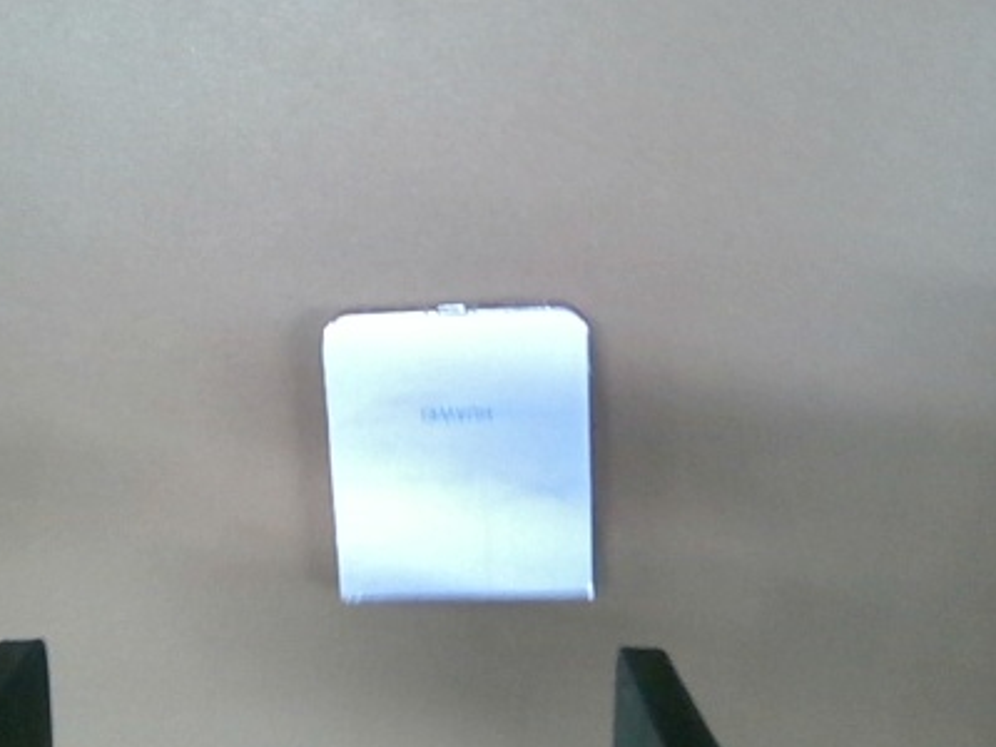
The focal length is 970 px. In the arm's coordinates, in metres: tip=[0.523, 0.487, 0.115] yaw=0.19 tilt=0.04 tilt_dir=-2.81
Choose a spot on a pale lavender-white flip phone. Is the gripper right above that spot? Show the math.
Pale lavender-white flip phone: at (461, 454)
Where the gripper would land: (377, 485)
Gap right in the image ≈ 0.024 m
Gap up in the image ≈ 0.009 m
Image right, in the arm's axes = (cos(yaw), sin(yaw)) = (cos(0.19), sin(0.19)) = (0.982, 0.189)
Image up, in the arm's axes = (-sin(yaw), cos(yaw)) = (-0.189, 0.982)
Move = gap right * image right + gap up * image up = 0.024 * (0.982, 0.189) + 0.009 * (-0.189, 0.982) = (0.022, 0.013) m
Goal = tip + move = (0.523, 0.487) + (0.022, 0.013) = (0.545, 0.500) m
Distance to move = sqrt(0.022^2 + 0.013^2) = 0.026 m
Lined up (within 0.02 m)? 0.026 >= 0.02, so no
